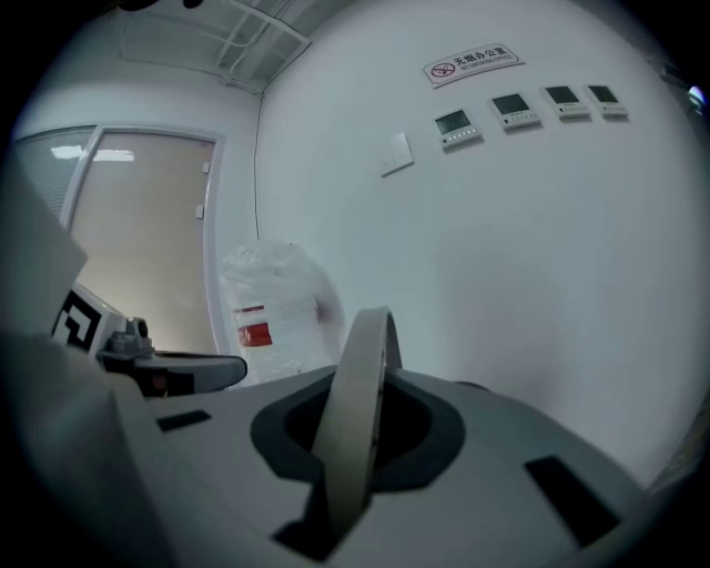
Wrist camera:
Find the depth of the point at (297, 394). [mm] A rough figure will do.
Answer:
Approx. 63 mm
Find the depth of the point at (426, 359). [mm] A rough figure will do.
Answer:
Approx. 346 mm
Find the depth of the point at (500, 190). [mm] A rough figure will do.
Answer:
Approx. 226 mm
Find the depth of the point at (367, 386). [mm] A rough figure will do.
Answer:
Approx. 71 mm
